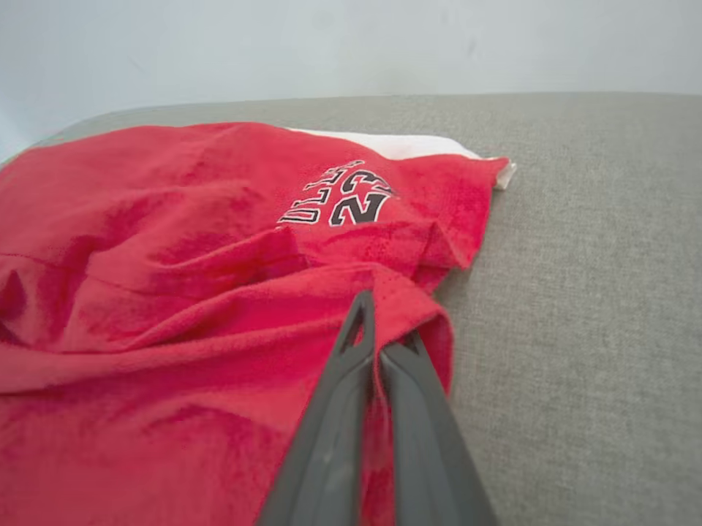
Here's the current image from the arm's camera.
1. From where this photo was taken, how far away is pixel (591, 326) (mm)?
Depth: 120 millimetres.
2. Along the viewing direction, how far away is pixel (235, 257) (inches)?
I'd say 6.1 inches.
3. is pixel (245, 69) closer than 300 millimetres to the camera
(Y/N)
N
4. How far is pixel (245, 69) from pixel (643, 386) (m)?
roughly 0.648 metres
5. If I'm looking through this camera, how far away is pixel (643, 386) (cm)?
It's roughly 10.1 centimetres from the lens.
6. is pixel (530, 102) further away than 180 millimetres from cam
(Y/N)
Y
